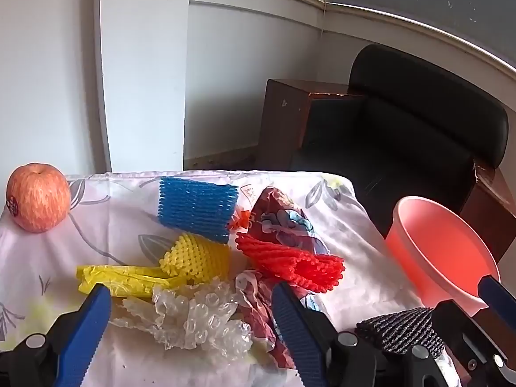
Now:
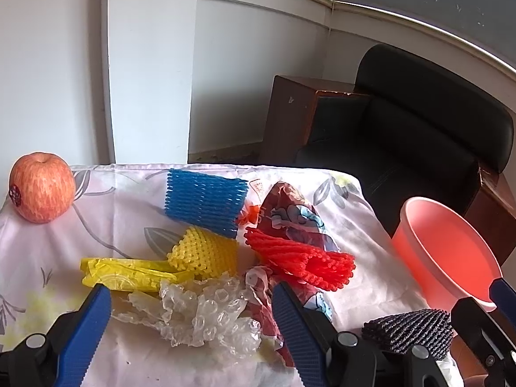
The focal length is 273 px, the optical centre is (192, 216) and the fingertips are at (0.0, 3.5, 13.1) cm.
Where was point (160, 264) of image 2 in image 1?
[153, 270]
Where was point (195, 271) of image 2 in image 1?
[186, 277]
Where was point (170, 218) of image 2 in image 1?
[163, 224]
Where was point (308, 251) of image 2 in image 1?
[296, 255]
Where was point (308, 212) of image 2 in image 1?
[297, 216]
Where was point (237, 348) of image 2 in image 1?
[229, 350]
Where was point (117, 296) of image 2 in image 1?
[113, 301]
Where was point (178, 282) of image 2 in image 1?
[171, 288]
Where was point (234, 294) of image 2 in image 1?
[224, 298]
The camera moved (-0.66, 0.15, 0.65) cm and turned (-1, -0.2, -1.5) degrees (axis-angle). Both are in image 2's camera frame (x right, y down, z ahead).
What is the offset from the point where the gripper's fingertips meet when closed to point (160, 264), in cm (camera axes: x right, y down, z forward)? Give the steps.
In image 1: (153, 270)
Lens distortion: small
Corrected for the turn = (153, 270) rotated by (1, 0.2, 1.5) degrees = (153, 264)
Disparity in x = 153 − 160 = -7 px, too small to triangulate
Estimated depth ≈ 22.1 cm
Right of the camera = (x − centre x) × depth ÷ focal length = (160 − 192) × 22.1 ÷ 273 = -2.6 cm
Down from the camera = (y − centre y) × depth ÷ focal length = (264 − 216) × 22.1 ÷ 273 = 3.9 cm
Offset = (right, down, depth) − fingertips = (-2.6, 3.9, 22.1) − (0.0, 3.5, 13.1) = (-2.6, 0.4, 9.0) cm
Between the fingers? no
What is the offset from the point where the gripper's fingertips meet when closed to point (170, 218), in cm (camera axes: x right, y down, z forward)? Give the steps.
In image 1: (163, 224)
Lens distortion: small
Corrected for the turn = (163, 224) rotated by (1, 0.2, 1.5) degrees = (164, 218)
Disparity in x = 164 − 170 = -6 px, too small to triangulate
Estimated depth ≈ 30.7 cm
Right of the camera = (x − centre x) × depth ÷ focal length = (170 − 192) × 30.7 ÷ 273 = -2.5 cm
Down from the camera = (y − centre y) × depth ÷ focal length = (218 − 216) × 30.7 ÷ 273 = 0.2 cm
Offset = (right, down, depth) − fingertips = (-2.5, 0.2, 30.7) − (0.0, 3.5, 13.1) = (-2.5, -3.3, 17.6) cm
Between the fingers? no
